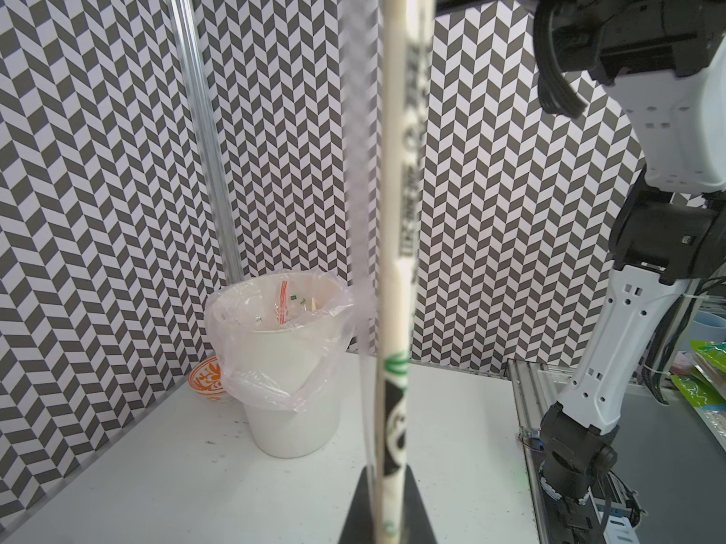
Input: Does the plastic bag at (269, 340) measure wider than 8.9 cm? Answer yes or no.
Output: yes
Input: versus the plastic bag at (269, 340), is the orange-patterned bowl at (204, 378) farther or closer in camera depth?
Output: farther
Input: Identify the direction, left or right, in which the orange-patterned bowl at (204, 378) must move to be horizontally centred in the picture.
Output: right
